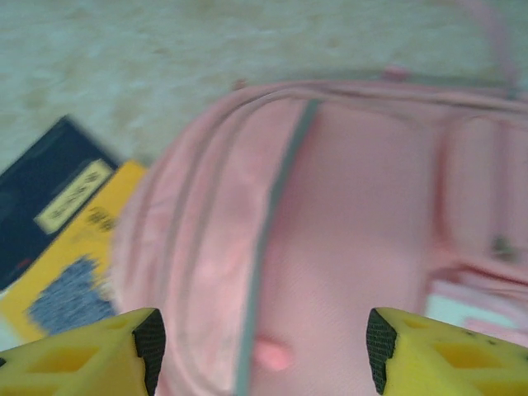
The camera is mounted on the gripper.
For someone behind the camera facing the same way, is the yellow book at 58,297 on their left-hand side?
Yes
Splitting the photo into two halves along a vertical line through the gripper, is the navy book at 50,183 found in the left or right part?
Left
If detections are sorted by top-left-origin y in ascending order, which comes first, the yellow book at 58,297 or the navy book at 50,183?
The navy book
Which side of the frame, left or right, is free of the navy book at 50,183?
Right
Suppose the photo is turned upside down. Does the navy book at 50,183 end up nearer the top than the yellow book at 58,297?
No
